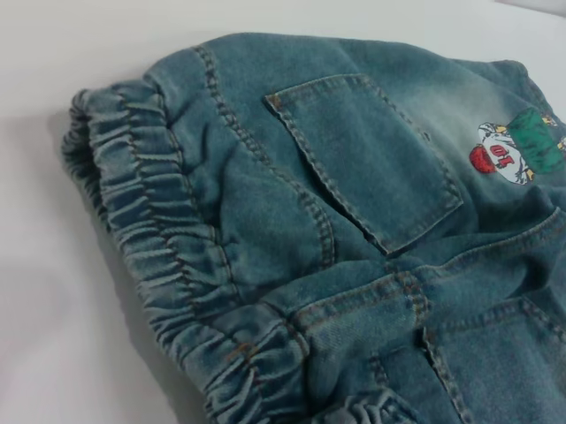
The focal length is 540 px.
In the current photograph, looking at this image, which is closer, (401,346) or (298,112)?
(401,346)

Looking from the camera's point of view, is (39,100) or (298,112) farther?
(298,112)

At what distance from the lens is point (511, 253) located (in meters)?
0.298

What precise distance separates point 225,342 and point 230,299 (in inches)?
0.85

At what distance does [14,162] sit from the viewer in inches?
9.11

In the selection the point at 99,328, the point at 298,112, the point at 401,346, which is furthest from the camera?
the point at 298,112

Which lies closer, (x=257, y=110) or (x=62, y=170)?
(x=62, y=170)

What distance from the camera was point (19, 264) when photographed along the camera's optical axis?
0.212 meters

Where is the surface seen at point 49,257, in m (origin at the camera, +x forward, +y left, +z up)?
(0.219, 0.092, -0.017)

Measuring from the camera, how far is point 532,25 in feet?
2.138

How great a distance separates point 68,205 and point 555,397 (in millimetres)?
275

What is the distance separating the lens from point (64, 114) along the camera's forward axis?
0.839ft

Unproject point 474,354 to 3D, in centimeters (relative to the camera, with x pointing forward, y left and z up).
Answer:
(29.1, -10.5, -7.5)

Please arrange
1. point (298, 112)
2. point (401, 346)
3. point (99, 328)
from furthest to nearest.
1. point (298, 112)
2. point (401, 346)
3. point (99, 328)

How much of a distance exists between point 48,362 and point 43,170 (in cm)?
8.4

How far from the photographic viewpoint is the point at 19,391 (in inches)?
7.52

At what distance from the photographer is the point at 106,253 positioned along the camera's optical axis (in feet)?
0.762

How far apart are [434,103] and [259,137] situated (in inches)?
7.48

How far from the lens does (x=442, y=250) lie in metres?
0.294

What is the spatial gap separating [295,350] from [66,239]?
0.345 ft

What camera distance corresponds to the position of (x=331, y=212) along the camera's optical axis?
0.281 meters

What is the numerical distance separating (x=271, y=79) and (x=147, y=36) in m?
0.076

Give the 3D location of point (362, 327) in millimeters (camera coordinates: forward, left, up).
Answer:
(236, -37, -49)
